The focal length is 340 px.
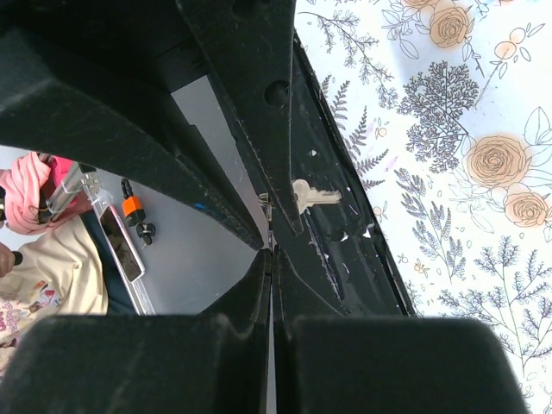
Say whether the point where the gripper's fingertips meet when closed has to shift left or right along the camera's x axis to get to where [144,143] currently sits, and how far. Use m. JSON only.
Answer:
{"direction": "left", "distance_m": 0.032}

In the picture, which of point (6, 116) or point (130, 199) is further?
point (130, 199)

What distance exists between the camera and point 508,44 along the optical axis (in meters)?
0.23

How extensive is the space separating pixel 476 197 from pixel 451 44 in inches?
4.65

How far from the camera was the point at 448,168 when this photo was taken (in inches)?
10.73

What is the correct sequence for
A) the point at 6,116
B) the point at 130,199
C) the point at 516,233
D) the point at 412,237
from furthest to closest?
the point at 130,199 > the point at 412,237 > the point at 516,233 > the point at 6,116

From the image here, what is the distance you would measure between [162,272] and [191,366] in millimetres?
617

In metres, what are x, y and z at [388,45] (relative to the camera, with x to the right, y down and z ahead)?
(0.092, -0.136, 0.277)

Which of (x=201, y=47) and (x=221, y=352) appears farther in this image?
(x=201, y=47)

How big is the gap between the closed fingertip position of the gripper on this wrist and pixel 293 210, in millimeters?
23

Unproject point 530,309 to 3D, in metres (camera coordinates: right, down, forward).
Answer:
(0.198, 0.077, 0.262)

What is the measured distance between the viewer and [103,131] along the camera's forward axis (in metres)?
0.07

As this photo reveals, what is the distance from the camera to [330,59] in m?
0.31

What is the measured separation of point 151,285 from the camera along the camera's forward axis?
64.6cm

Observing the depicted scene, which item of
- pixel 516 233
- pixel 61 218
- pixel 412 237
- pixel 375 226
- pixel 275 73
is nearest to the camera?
pixel 275 73

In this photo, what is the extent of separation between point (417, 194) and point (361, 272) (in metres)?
0.10

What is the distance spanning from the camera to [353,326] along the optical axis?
0.03 meters

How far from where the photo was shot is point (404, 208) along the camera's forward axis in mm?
303

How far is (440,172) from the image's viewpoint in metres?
0.28

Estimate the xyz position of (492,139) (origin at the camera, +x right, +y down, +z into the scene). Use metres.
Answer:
(0.161, -0.053, 0.249)

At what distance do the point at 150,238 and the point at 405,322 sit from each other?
1.985 ft

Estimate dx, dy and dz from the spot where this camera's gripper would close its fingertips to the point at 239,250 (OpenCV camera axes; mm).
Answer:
(-49, 35, 310)

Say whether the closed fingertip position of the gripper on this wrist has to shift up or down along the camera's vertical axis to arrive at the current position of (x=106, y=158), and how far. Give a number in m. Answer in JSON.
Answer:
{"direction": "up", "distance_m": 0.032}

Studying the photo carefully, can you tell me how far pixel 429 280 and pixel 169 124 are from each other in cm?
28.2

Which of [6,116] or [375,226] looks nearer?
[6,116]

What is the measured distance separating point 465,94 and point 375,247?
0.15m

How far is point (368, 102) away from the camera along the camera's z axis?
299 mm
